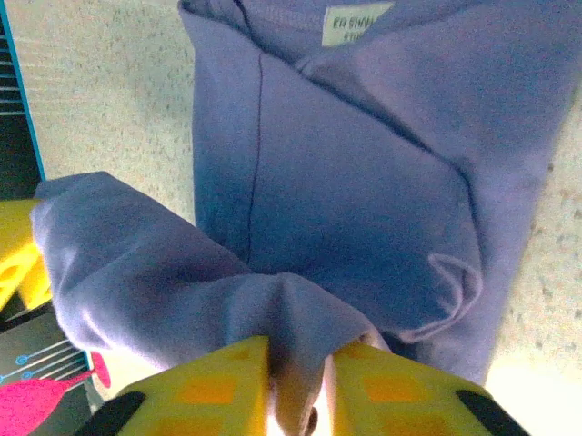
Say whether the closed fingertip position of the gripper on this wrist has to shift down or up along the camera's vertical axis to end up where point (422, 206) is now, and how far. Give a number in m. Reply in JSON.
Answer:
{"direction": "up", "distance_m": 0.041}

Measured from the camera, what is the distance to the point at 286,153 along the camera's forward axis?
18.4 cm

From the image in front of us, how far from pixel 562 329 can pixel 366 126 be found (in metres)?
0.106

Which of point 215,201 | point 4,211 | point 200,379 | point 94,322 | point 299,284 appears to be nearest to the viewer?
point 200,379

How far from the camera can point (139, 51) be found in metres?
0.277

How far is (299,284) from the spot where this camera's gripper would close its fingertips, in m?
0.018

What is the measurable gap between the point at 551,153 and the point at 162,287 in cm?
13.9

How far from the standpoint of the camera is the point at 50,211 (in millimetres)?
144

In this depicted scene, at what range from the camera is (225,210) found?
0.232 meters

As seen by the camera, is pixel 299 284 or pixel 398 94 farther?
pixel 398 94

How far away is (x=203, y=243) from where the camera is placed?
14.9 cm

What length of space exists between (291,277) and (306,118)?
0.098 m

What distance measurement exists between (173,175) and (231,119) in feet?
0.338

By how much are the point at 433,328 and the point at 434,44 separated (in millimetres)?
109

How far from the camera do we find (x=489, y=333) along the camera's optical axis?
0.464ft

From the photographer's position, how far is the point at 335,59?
0.152 m

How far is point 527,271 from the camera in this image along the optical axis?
0.131 metres

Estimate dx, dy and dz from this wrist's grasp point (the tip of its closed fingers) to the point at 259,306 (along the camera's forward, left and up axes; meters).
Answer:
(-0.002, 0.010, 0.013)

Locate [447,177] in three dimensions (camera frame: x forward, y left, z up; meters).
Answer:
(0.134, -0.059, 0.017)

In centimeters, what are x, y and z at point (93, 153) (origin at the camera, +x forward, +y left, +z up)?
(39.3, 22.2, 7.6)

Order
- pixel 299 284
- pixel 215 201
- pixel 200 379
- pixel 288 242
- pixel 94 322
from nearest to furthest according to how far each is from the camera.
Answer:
pixel 200 379 < pixel 299 284 < pixel 94 322 < pixel 288 242 < pixel 215 201

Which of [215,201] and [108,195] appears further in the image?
[215,201]

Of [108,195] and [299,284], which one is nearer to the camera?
[299,284]

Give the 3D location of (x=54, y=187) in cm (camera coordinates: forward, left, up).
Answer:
(16.1, 10.9, 1.6)

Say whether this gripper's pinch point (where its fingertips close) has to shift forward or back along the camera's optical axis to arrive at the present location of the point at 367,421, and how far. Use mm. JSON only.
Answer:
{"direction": "back", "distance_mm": 38}

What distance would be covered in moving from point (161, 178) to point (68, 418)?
70.6cm

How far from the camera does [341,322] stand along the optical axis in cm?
8.2
